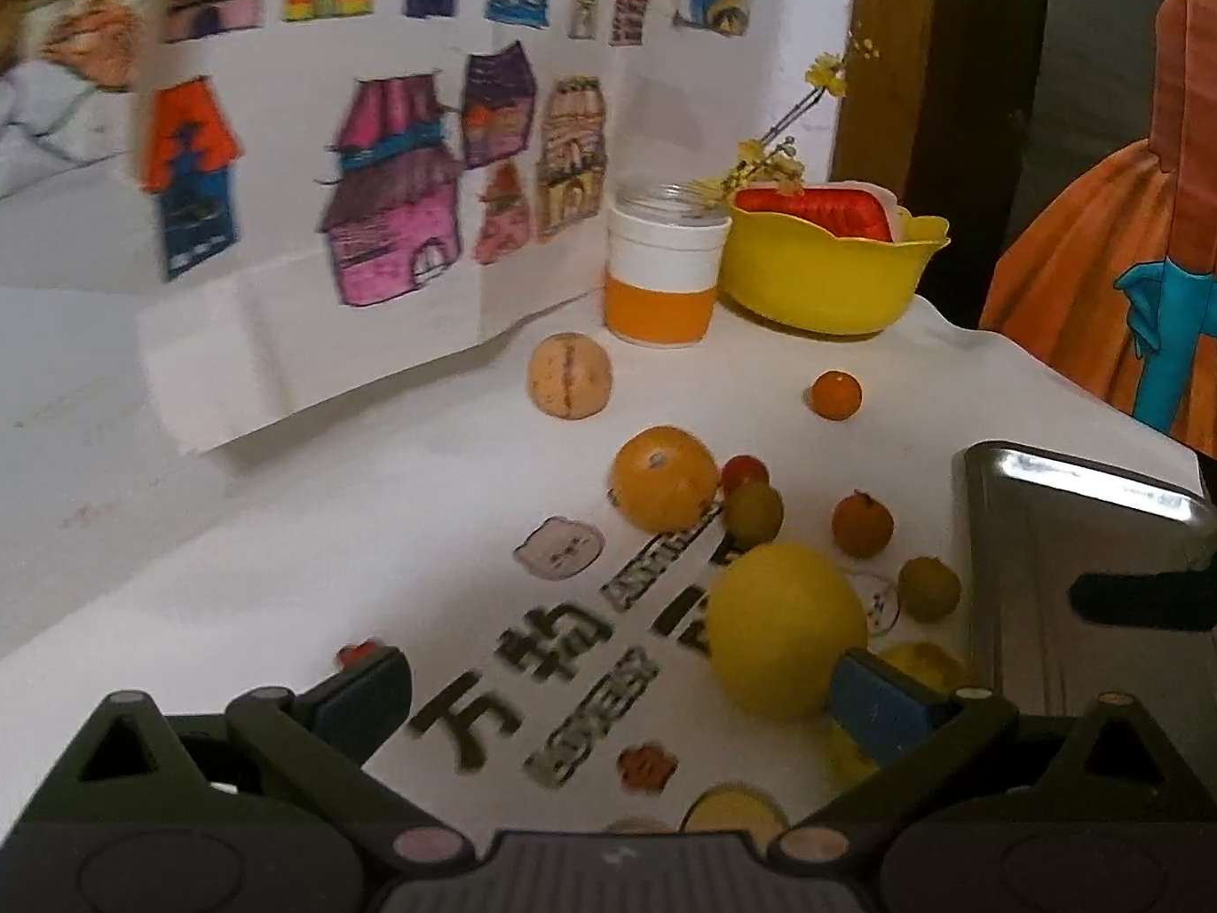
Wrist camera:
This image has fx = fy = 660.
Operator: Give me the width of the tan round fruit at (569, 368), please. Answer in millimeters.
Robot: 47 mm wide.
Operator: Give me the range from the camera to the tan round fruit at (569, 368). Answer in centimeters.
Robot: About 34.9 cm.
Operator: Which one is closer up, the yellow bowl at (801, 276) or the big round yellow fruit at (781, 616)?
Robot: The closer one is the big round yellow fruit.
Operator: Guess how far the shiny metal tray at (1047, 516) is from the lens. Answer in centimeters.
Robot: Estimated at 32.5 cm.
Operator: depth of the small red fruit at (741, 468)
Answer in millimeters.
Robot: Approximately 309 mm.
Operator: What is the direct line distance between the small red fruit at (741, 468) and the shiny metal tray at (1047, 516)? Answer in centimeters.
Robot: Roughly 19.3 cm in a straight line.
